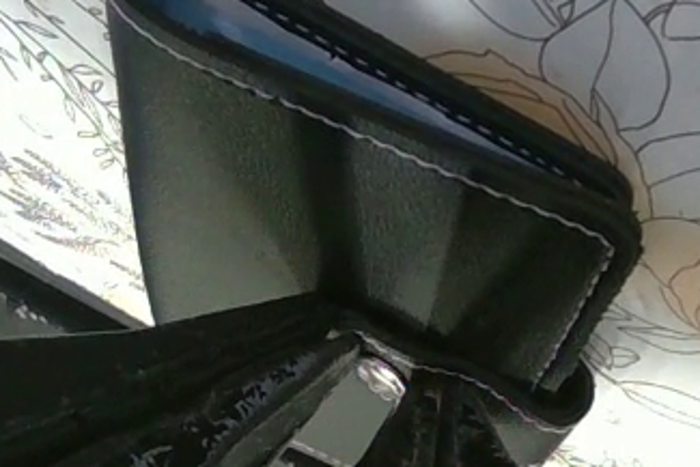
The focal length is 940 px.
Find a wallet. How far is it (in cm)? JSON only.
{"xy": [339, 179], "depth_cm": 12.1}
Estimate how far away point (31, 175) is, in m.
0.202
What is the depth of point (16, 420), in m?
0.095
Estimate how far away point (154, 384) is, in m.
0.112
